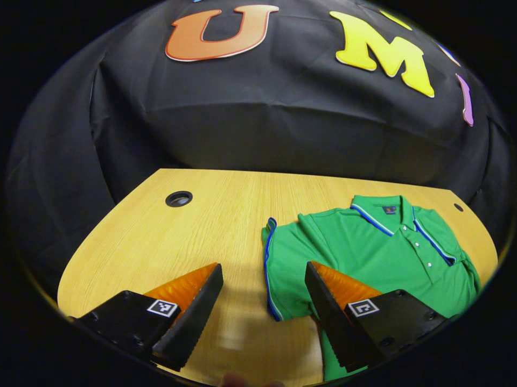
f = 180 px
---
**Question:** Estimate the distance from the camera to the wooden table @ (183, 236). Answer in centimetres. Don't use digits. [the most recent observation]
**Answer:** Twenty centimetres

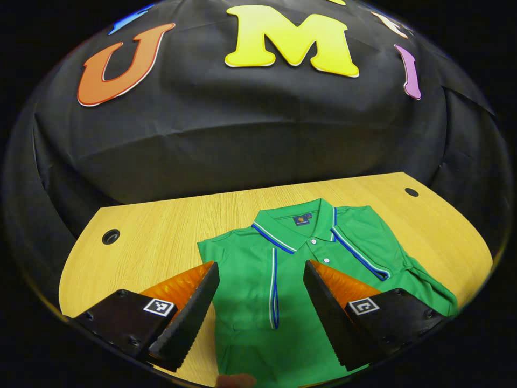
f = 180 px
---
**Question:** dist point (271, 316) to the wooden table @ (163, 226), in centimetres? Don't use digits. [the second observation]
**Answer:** Twenty-seven centimetres

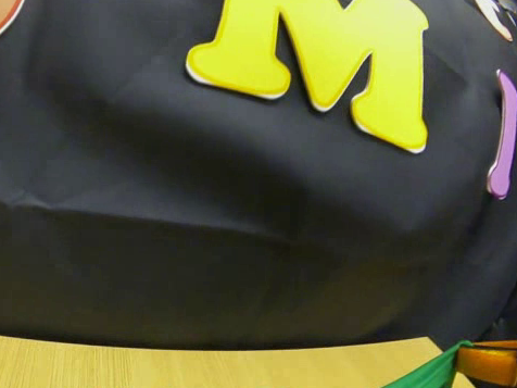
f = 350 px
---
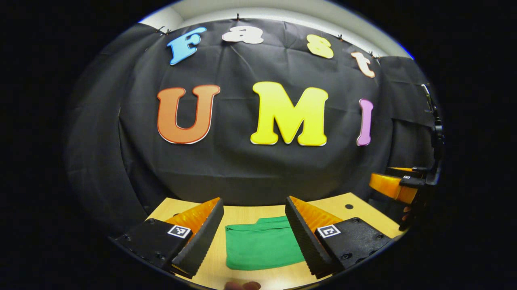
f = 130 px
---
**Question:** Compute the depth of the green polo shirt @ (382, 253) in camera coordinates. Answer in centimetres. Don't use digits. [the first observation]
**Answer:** Seventeen centimetres

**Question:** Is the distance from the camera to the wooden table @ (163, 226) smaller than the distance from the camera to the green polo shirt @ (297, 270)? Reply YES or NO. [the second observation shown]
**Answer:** NO

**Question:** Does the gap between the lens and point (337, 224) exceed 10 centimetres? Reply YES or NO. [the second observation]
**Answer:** YES

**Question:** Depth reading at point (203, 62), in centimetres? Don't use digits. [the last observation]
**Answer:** Forty-three centimetres

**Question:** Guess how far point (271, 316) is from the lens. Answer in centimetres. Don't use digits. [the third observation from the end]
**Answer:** Fifteen centimetres

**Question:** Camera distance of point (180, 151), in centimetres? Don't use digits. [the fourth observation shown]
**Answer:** Forty-six centimetres

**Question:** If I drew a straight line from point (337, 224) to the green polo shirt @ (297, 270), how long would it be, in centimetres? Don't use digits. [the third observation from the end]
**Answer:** Twelve centimetres

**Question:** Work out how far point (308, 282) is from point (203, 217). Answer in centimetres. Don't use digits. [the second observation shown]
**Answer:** Twenty-five centimetres

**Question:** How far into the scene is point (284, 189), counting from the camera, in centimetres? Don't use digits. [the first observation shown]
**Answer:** Thirty-two centimetres

